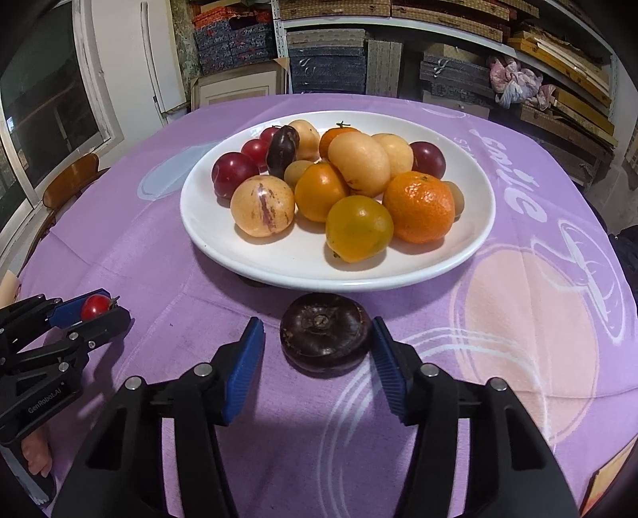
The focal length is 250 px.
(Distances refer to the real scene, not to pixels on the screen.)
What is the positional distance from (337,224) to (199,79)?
1607 mm

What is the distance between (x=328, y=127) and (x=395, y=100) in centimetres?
31.7

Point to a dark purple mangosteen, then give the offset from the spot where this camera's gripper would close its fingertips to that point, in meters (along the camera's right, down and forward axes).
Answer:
[325, 333], offset (0.004, -0.005, -0.023)

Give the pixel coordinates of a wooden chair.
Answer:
[68,187]

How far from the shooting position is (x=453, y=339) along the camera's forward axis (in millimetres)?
120

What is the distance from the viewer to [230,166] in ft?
0.568

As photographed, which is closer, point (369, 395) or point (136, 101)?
point (369, 395)

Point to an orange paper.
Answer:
(603, 481)

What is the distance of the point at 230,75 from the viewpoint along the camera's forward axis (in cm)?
101.5

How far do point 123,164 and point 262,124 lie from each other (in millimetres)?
369

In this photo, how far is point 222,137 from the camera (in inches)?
13.55

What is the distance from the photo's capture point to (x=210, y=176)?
0.202 metres

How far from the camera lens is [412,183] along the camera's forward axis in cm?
13.3

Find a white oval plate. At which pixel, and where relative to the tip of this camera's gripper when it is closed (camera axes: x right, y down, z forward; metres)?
[287, 267], offset (-0.018, -0.034, 0.020)

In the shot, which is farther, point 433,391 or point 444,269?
point 444,269

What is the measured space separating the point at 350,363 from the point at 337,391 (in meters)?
0.020

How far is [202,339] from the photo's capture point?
0.131m

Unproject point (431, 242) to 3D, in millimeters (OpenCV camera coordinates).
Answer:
(76, -13, 147)

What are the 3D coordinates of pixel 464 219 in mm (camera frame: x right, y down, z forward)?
(110, -32, 154)

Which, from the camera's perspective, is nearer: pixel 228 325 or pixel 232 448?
pixel 232 448

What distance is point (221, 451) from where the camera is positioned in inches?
3.52
